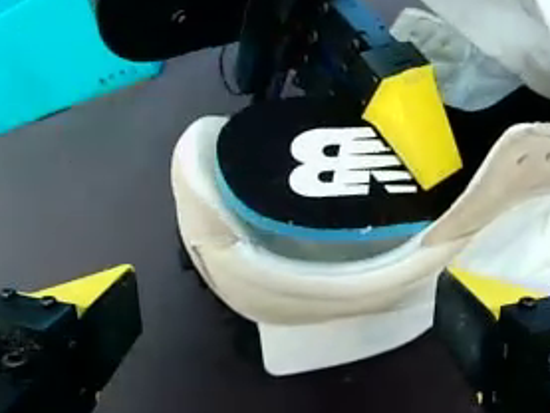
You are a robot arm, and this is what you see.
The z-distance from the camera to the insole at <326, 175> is 13.0 cm.
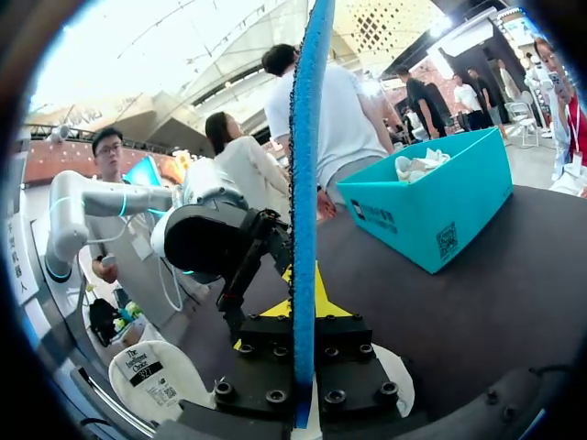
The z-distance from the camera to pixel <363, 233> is 50.0 cm.
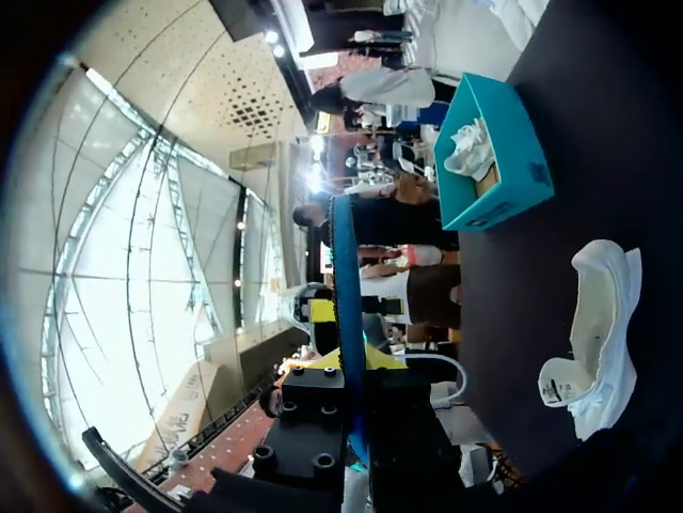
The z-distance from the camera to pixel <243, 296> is 544.1 cm.
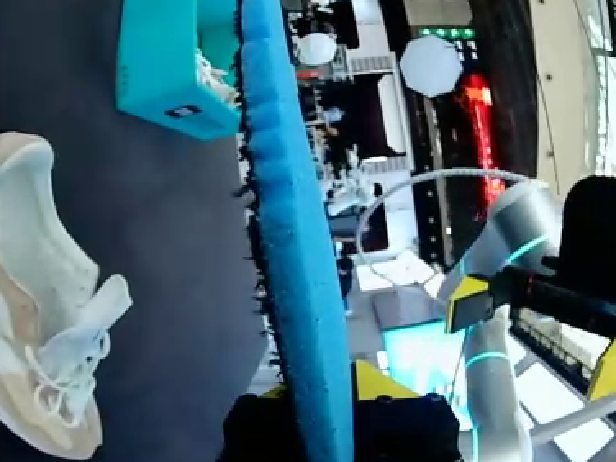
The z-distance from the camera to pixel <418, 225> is 699.8 cm.
